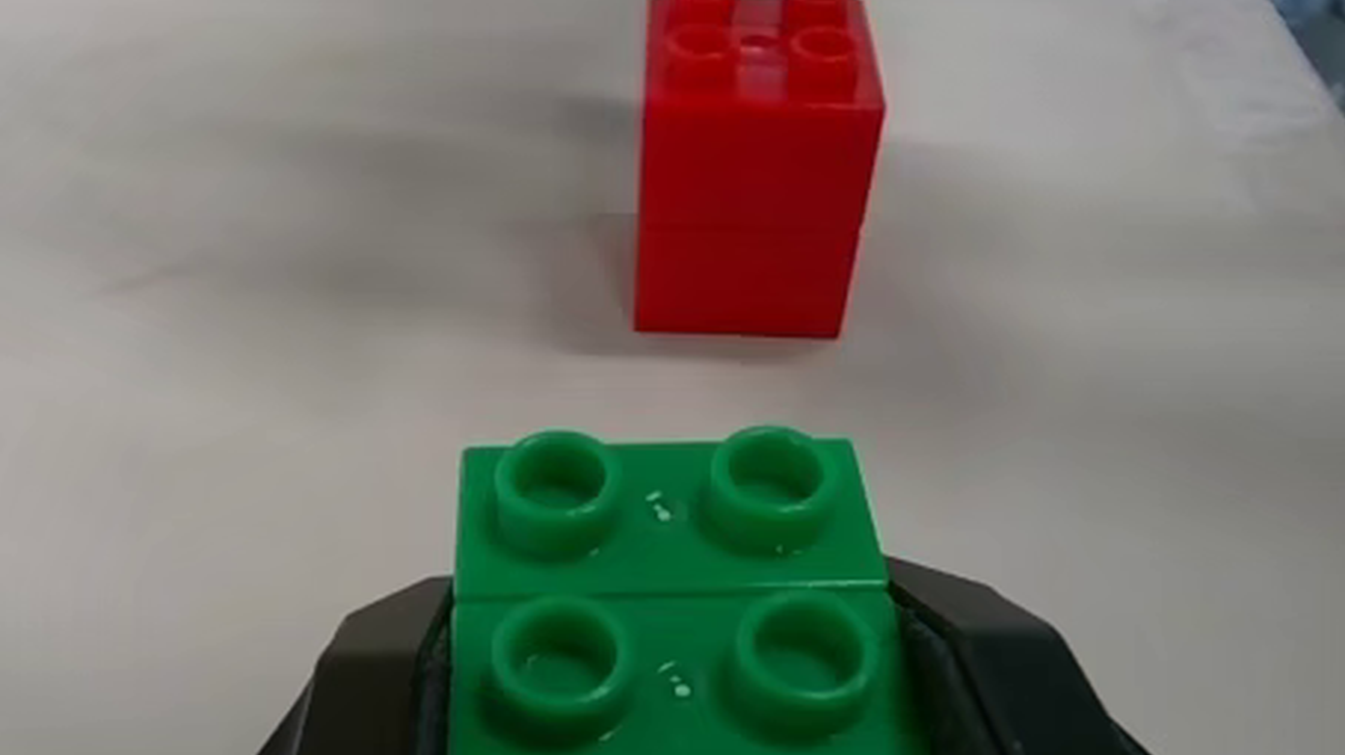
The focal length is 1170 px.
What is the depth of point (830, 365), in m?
0.177
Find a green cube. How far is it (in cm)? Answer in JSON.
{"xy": [676, 720], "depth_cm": 7.7}
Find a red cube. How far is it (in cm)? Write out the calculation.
Location: (756, 113)
Endpoints: (642, 150), (876, 161)
Apparent size = √((876 - 642)² + (161 - 150)²) = 234 px
True size ≈ 3.2 cm
Depth = focal length · true size / apparent size = 1170 · 3.2 / 234 = 16.0 cm
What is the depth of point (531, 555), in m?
0.088
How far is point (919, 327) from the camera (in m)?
0.182
